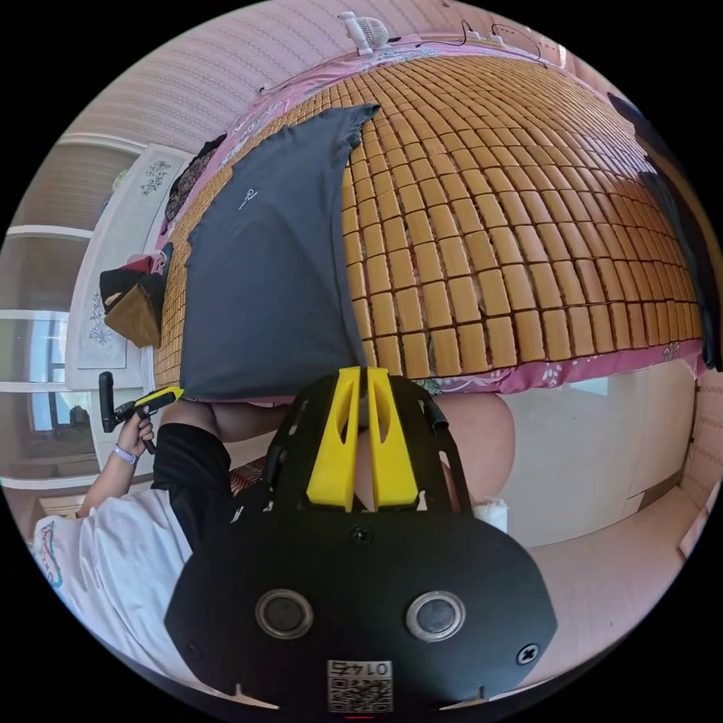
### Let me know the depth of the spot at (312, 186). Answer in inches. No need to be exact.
I'd estimate 8 in.

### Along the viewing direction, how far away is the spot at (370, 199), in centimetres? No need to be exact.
The depth is 17 cm.

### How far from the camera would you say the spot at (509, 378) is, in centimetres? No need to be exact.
Roughly 15 cm from the viewpoint.

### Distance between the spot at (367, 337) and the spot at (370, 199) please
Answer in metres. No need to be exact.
Around 0.14 m.

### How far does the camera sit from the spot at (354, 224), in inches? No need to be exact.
Roughly 7 in from the viewpoint.

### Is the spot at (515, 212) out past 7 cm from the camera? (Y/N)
Y

